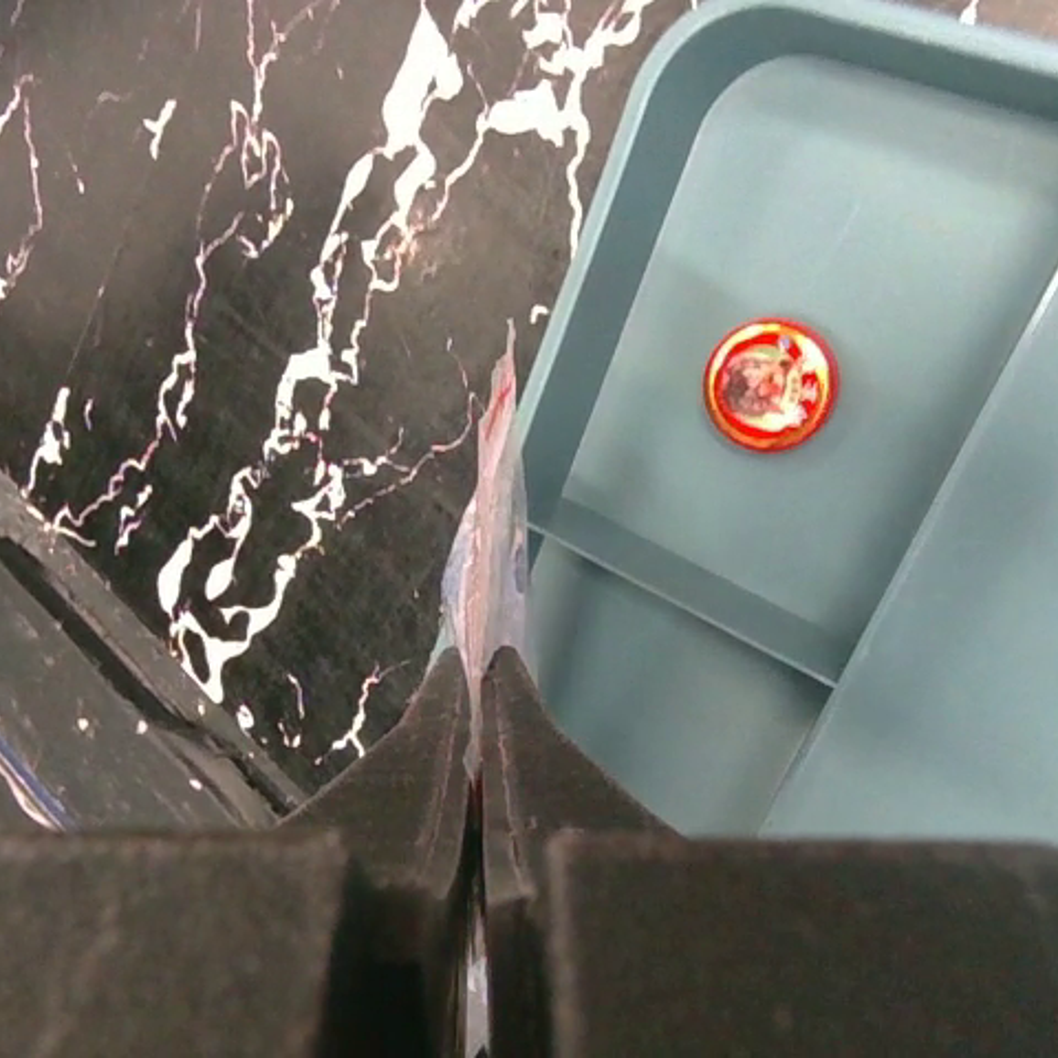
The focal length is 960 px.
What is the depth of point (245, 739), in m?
0.291
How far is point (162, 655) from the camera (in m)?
0.307
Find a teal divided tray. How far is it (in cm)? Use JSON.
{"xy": [1030, 616], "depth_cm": 18.1}
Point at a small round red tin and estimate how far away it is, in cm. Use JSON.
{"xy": [772, 373], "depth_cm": 18.7}
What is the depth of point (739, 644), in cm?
20.9
